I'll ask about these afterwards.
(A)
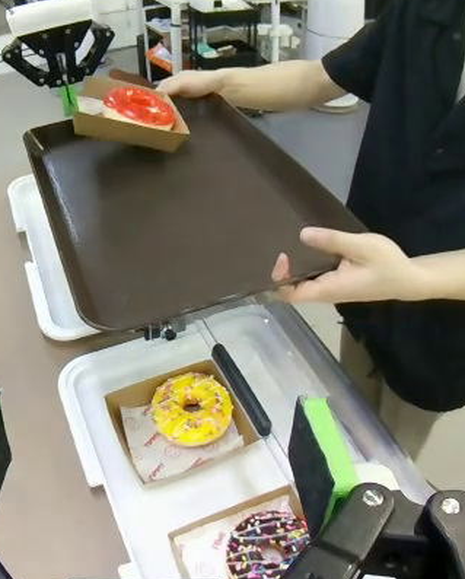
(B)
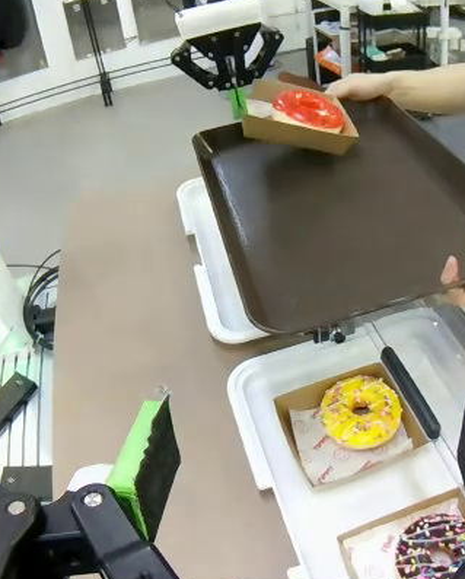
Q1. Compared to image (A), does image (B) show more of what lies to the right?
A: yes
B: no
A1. B

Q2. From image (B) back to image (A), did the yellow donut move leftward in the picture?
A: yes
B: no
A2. A

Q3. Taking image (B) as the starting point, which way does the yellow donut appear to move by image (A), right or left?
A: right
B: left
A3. B

